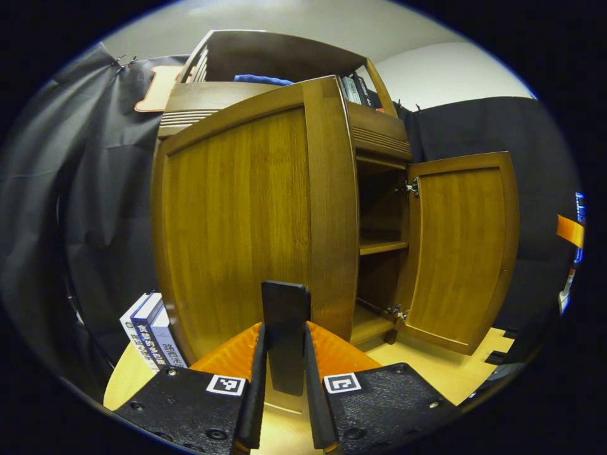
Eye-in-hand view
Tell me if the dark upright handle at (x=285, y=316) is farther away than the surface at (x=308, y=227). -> No.
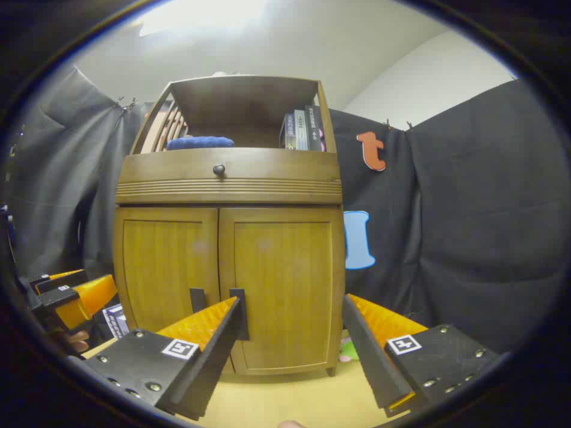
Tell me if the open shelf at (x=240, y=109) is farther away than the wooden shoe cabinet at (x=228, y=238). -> Yes.
